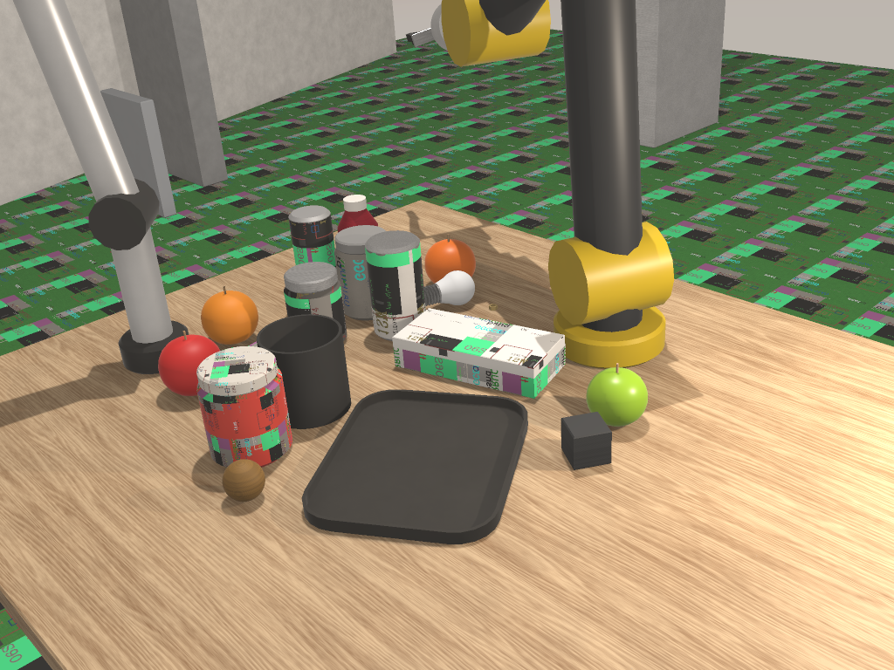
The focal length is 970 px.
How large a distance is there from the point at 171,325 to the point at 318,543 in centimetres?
42.6

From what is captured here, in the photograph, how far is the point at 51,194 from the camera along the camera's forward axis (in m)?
4.093

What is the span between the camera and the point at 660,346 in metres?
1.109

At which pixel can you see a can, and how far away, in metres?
(395,281), 1.146 metres

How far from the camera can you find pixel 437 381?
3.592 ft

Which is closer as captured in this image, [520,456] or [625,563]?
[625,563]

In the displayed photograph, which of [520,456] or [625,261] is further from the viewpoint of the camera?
[625,261]

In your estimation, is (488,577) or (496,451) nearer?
(488,577)

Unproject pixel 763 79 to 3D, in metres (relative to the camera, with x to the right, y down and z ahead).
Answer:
(1.632, -1.317, 5.013)

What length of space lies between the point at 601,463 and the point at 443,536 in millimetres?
182

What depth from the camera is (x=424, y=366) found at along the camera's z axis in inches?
43.65

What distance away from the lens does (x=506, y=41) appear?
1.186 meters

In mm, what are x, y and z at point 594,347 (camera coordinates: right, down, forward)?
(164, 14, 1083)

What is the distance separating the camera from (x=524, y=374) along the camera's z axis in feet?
3.414

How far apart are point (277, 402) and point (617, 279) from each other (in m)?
0.388

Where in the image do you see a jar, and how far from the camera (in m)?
(244, 406), 0.925 m

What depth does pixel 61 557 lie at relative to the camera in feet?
2.835

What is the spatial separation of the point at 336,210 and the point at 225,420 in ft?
9.229

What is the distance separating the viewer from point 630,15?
978 millimetres
